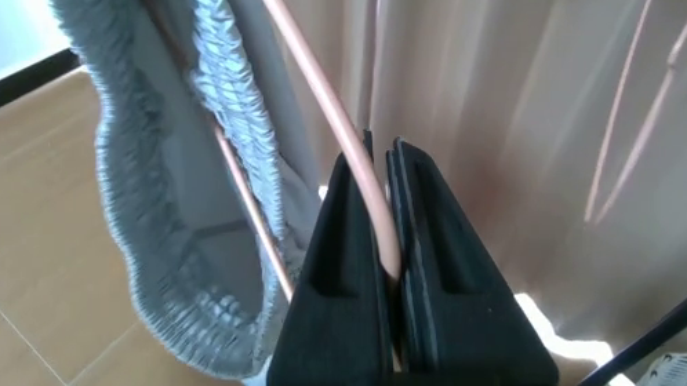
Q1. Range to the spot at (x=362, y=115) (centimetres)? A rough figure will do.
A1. It's 100 cm away.

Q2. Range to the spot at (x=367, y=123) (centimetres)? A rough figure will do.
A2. It's 100 cm away.

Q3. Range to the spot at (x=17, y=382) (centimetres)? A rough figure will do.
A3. It's 103 cm away.

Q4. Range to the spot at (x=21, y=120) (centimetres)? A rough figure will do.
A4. It's 152 cm away.

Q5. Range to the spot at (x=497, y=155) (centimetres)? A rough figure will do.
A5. It's 88 cm away.

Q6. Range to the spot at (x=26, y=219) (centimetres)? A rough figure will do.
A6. It's 128 cm away.

